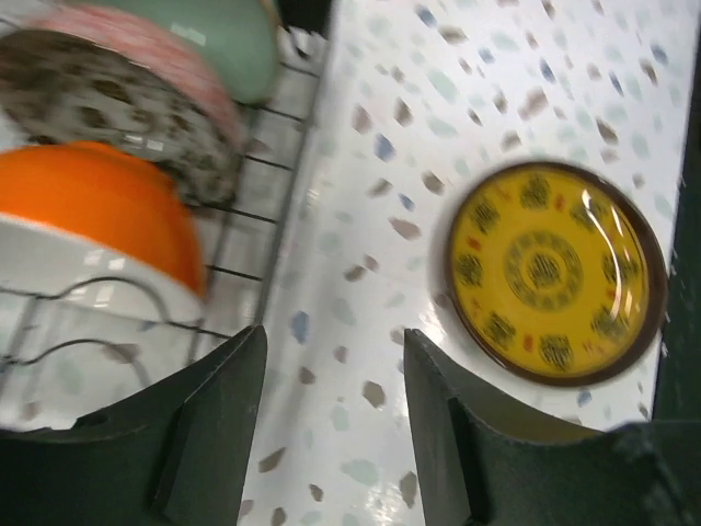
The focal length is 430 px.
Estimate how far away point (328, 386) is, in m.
0.257
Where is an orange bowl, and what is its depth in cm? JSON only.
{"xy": [91, 213], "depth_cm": 15.0}
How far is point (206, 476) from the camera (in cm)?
8.7
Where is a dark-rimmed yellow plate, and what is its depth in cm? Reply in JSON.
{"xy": [555, 273], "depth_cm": 28.7}
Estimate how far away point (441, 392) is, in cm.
9.0
